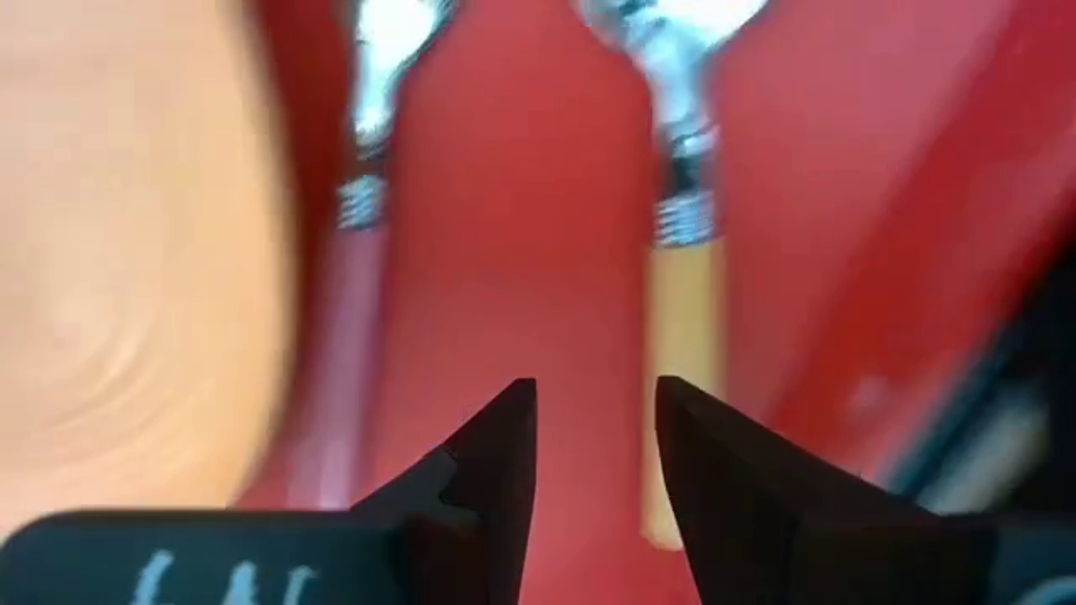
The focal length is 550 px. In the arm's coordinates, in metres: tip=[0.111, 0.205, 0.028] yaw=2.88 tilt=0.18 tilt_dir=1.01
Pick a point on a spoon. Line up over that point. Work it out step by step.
Spoon: pixel (683, 311)
Spot straight below the gripper: (592, 328)
Error right in the image ≈ 0.019 m
Error up in the image ≈ 0.009 m
Image right, in the arm's axes = (cos(yaw), sin(yaw)) = (cos(2.88), sin(2.88)) = (-0.966, 0.259)
Image up, in the arm's axes = (-sin(yaw), cos(yaw)) = (-0.259, -0.966)
Move = error right × image right + error up × image up = 0.019 × (-0.966, 0.259) + 0.009 × (-0.259, -0.966) = (-0.021, -0.004) m
Goal = tip + move = (0.111, 0.205) + (-0.021, -0.004) = (0.090, 0.201) m
Distance to move = √((-0.021)² + (-0.004)²) = 0.021 m
Lined up before moving (within 0.02 m)? 0.021 ≥ 0.02, so no
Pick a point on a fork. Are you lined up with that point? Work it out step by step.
Fork: pixel (343, 320)
Spot straight below the gripper: (592, 328)
Error right in the image ≈ -0.059 m
Error up in the image ≈ 0.004 m
Image right, in the arm's axes = (cos(yaw), sin(yaw)) = (cos(2.88), sin(2.88)) = (-0.966, 0.259)
Image up, in the arm's axes = (-sin(yaw), cos(yaw)) = (-0.259, -0.966)
Move = error right × image right + error up × image up = -0.059 × (-0.966, 0.259) + 0.004 × (-0.259, -0.966) = (0.056, -0.019) m
Goal = tip + move = (0.111, 0.205) + (0.056, -0.019) = (0.167, 0.186) m
Distance to move = √(0.056² + (-0.019)²) = 0.059 m
Lined up (within 0.02 m)? 0.059 ≥ 0.02, so no
